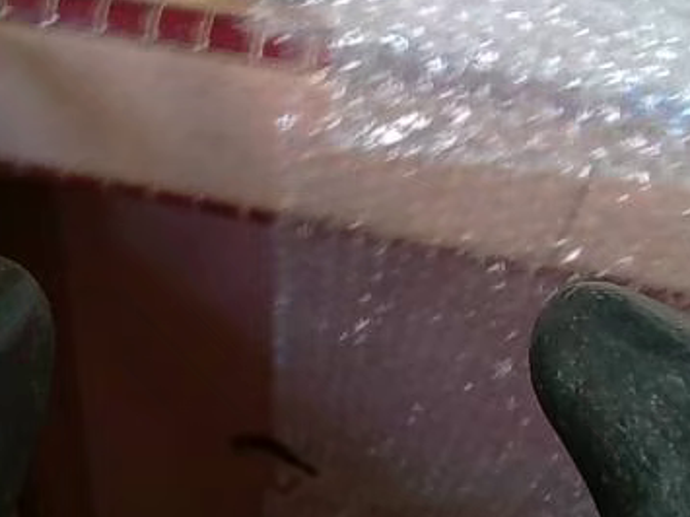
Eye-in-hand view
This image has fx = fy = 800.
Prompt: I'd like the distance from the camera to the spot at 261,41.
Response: 27.0 centimetres

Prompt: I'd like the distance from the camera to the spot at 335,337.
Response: 37.2 centimetres

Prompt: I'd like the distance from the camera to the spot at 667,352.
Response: 8.2 centimetres

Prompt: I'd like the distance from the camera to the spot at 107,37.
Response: 27.6 centimetres

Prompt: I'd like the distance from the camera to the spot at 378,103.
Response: 26.1 centimetres

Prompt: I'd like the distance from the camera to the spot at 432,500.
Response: 46.7 centimetres

